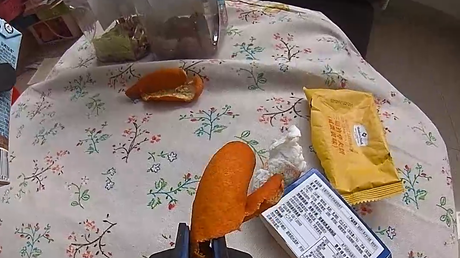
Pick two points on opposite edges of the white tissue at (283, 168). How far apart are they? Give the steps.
Physical size ≈ 2.6 cm
Edges: (269, 154), (294, 180)
Size in the image = √((294 − 269)² + (180 − 154)²) = 36 px
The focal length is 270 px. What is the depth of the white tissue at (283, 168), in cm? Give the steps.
Depth = focal length × physical size ÷ size in the image = 270 × 2.6 ÷ 36 = 19.5 cm
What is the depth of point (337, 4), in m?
0.42
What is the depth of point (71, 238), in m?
0.21
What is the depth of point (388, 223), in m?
0.17
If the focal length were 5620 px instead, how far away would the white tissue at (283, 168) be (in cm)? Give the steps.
Depth = focal length × physical size ÷ size in the image = 5620 × 2.6 ÷ 36 = 405.9 cm
